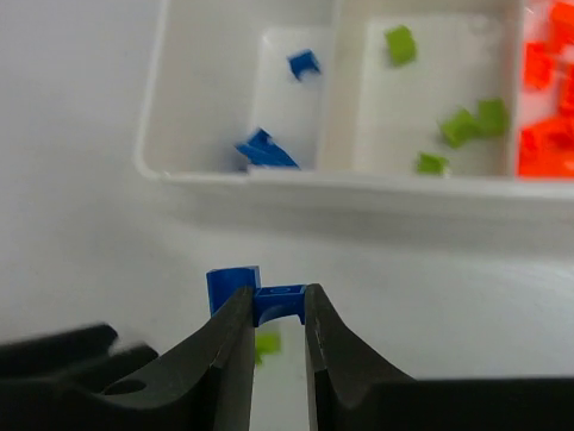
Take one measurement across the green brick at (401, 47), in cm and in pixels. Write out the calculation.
Physical span: about 2.0 cm
Edge pixels: (395, 29), (407, 62)
Span in the image = sqrt((407 - 395)^2 + (62 - 29)^2) = 35 px
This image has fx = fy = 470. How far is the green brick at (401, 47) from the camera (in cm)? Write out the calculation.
Depth = focal length * physical span / span in the image = 470 * 2.0 / 35 = 26.9 cm
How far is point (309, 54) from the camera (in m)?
0.295
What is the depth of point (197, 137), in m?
0.270
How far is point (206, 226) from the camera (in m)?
0.320
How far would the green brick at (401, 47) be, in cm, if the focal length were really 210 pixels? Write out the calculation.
Depth = focal length * physical span / span in the image = 210 * 2.0 / 35 = 12.0 cm
